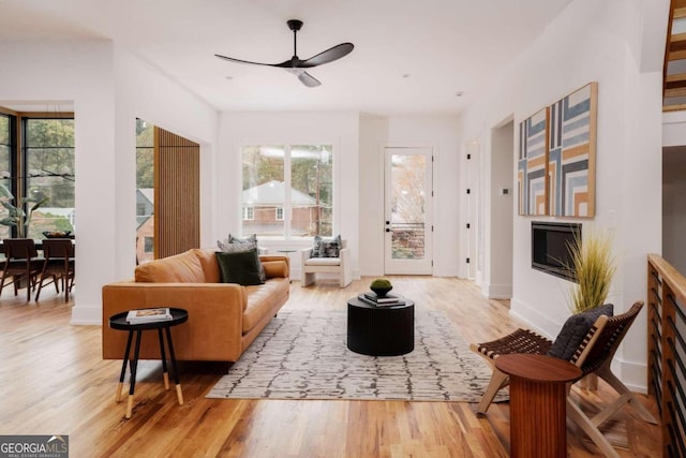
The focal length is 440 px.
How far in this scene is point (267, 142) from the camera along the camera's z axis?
8.02 meters

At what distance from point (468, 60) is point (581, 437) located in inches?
166

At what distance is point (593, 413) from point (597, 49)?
2.57m

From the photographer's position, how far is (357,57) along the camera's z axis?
5094 millimetres

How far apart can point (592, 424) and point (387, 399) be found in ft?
3.71

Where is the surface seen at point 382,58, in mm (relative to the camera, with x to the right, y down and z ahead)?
(457, -1991, 5125)

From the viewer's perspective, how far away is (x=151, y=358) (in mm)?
3053

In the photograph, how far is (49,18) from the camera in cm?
411

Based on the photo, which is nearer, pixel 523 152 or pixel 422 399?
pixel 422 399

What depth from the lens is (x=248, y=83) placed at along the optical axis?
6113 millimetres

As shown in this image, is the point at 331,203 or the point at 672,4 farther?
the point at 331,203

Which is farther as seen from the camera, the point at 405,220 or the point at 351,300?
the point at 405,220

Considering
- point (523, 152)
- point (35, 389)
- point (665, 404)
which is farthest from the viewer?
point (523, 152)

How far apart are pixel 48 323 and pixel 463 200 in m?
6.43

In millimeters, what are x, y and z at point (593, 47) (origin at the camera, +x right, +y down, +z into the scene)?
(1916, -1387, 3359)

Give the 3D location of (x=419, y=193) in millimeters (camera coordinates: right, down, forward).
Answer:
(1438, -664, 8234)

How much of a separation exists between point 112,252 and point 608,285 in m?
4.58

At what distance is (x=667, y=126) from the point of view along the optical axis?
9.67 feet

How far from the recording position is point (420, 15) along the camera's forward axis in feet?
13.1

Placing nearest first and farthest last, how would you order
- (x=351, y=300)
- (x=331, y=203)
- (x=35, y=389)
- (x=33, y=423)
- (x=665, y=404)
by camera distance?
(x=665, y=404), (x=33, y=423), (x=35, y=389), (x=351, y=300), (x=331, y=203)

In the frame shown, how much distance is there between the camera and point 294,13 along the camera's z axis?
157 inches

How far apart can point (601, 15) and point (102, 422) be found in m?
4.28

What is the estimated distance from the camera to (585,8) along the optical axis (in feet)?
11.4
